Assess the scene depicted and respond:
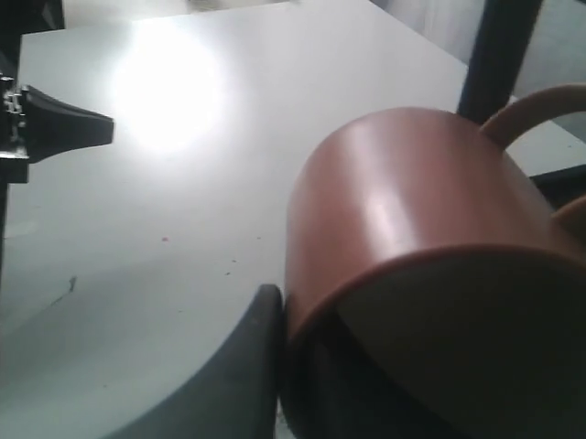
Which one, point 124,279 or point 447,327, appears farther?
point 124,279

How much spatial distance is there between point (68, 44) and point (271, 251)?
69.2cm

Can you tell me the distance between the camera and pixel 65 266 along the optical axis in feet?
1.58

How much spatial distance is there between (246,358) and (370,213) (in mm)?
38

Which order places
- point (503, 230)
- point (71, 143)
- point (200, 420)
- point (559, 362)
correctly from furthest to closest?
point (71, 143)
point (559, 362)
point (503, 230)
point (200, 420)

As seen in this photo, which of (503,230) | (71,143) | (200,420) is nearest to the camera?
(200,420)

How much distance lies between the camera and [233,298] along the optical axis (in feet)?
1.47

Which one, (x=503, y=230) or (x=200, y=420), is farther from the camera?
(x=503, y=230)

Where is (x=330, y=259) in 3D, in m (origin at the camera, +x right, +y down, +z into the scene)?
(0.008, 0.012, 0.094)

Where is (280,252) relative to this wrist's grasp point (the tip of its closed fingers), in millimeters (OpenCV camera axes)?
(-12, 25, 369)

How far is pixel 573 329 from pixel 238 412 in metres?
0.10

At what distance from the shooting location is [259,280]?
0.46 meters

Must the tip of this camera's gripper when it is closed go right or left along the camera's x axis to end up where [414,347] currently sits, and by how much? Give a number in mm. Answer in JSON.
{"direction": "right", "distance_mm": 37}

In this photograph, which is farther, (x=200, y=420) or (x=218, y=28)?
(x=218, y=28)

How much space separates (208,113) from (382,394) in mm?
665

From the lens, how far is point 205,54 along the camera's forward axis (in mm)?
851

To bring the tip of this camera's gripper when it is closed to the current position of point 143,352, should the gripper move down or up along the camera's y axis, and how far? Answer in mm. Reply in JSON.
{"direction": "down", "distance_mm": 105}

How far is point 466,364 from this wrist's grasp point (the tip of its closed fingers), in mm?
54

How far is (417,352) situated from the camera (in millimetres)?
134

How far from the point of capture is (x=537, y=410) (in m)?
0.12

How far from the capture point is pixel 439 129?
111 millimetres

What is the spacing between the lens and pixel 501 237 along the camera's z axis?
80 millimetres

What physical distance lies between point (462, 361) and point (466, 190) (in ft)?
0.21

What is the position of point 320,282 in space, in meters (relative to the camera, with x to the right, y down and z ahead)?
(0.006, 0.017, 0.092)

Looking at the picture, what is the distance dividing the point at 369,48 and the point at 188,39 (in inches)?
14.06

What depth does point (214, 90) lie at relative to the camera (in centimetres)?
75.2

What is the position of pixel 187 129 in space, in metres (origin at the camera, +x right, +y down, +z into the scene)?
(-0.155, -0.105, 0.668)
